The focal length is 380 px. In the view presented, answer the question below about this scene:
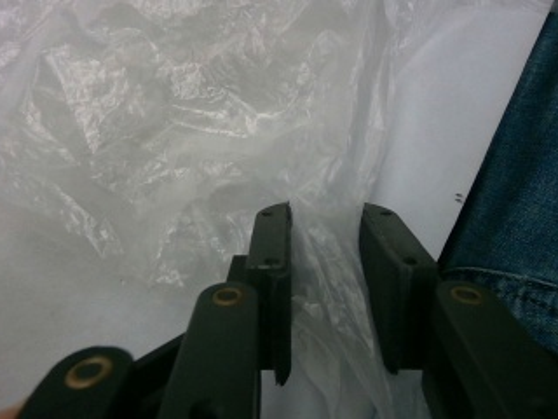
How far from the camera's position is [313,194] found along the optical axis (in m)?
0.101

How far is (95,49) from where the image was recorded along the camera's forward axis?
0.113 metres

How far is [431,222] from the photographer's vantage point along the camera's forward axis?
0.123 meters

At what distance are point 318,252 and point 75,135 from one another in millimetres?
72

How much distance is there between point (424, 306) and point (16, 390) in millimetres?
107

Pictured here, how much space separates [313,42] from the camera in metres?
0.119

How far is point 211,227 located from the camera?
98mm

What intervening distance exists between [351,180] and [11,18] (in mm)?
114

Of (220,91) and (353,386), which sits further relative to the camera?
(220,91)

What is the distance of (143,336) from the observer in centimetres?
8.9

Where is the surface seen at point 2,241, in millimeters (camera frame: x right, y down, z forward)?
(-81, 10, 114)

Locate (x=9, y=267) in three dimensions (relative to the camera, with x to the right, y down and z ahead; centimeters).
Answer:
(-7.8, 1.7, 11.2)

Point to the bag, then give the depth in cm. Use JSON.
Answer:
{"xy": [187, 131], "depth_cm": 10.7}

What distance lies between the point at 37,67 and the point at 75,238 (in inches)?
2.15

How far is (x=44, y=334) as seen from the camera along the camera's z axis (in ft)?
0.351

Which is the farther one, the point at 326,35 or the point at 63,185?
the point at 326,35

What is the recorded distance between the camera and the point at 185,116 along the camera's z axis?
108 millimetres
